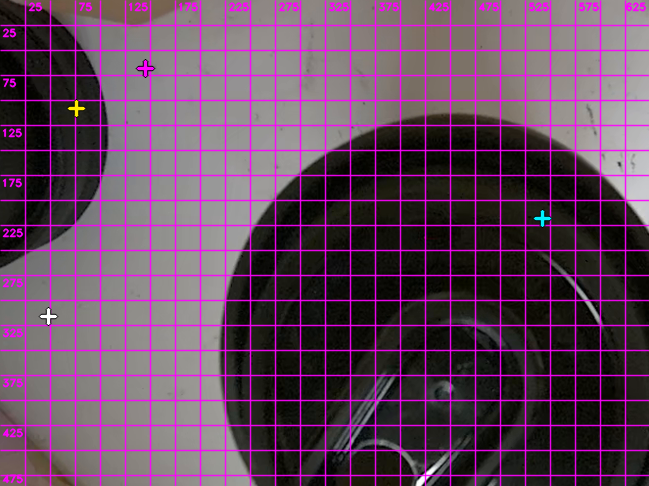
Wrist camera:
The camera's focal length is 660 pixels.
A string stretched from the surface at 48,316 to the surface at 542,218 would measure 22 cm.
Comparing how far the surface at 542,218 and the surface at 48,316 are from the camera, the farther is the surface at 48,316.
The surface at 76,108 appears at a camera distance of 24 cm.
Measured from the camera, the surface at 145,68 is 25 cm away.
